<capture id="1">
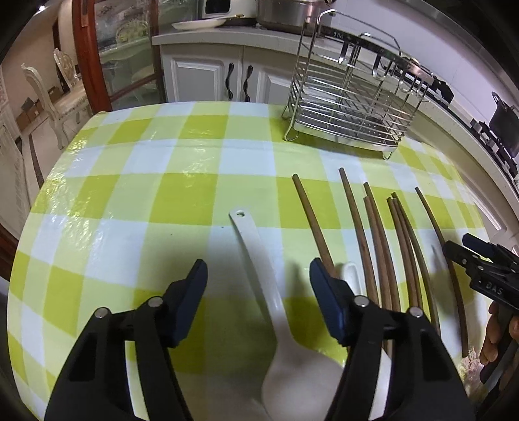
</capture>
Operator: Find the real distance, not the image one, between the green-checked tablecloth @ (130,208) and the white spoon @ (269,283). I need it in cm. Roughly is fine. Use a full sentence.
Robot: The actual distance between the green-checked tablecloth @ (130,208) and the white spoon @ (269,283) is close to 14 cm.
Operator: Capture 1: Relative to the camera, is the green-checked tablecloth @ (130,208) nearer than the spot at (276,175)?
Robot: Yes.
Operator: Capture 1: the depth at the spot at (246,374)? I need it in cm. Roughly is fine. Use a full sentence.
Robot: The distance between the camera and the spot at (246,374) comes out to 10 cm.
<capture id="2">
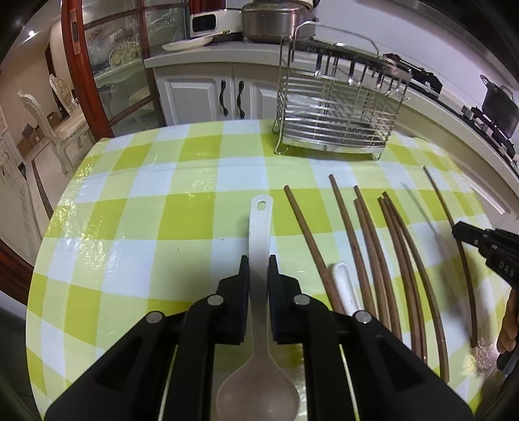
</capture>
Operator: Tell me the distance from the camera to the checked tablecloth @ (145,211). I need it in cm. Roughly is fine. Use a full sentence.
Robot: The range from the camera to the checked tablecloth @ (145,211) is 19 cm.
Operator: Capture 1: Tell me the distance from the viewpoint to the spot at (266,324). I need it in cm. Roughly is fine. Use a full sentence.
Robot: The spot at (266,324) appears at a camera distance of 12 cm.
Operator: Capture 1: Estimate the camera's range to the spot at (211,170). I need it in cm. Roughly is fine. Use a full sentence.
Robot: The estimated depth of the spot at (211,170) from the camera is 19 cm.
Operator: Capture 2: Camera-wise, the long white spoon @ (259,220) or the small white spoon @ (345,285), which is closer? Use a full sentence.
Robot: Out of the long white spoon @ (259,220) and the small white spoon @ (345,285), closest to the camera is the long white spoon.
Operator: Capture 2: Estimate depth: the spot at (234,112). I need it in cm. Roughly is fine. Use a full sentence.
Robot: The camera is separated from the spot at (234,112) by 58 cm.
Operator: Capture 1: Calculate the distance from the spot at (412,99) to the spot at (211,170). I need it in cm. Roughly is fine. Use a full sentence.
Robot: The actual distance between the spot at (412,99) and the spot at (211,170) is close to 44 cm.
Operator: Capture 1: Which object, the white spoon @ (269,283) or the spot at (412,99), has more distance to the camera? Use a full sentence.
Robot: In terms of distance to the camera, between the white spoon @ (269,283) and the spot at (412,99) the larger belongs to the spot at (412,99).
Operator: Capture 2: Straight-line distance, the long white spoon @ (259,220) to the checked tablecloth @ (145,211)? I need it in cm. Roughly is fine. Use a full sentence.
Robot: The distance separating the long white spoon @ (259,220) and the checked tablecloth @ (145,211) is roughly 15 cm.
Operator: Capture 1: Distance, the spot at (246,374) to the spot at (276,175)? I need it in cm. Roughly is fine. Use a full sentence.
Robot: The segment joining the spot at (246,374) and the spot at (276,175) has a length of 17 cm.
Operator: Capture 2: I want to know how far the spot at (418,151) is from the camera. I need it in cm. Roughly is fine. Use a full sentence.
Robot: The z-distance from the camera to the spot at (418,151) is 29 cm.
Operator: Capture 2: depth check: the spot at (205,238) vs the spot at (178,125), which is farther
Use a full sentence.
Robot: Of the spot at (205,238) and the spot at (178,125), the one with the larger depth is the spot at (178,125).
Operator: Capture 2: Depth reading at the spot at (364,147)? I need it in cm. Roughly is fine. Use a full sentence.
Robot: The distance between the camera and the spot at (364,147) comes out to 22 cm.
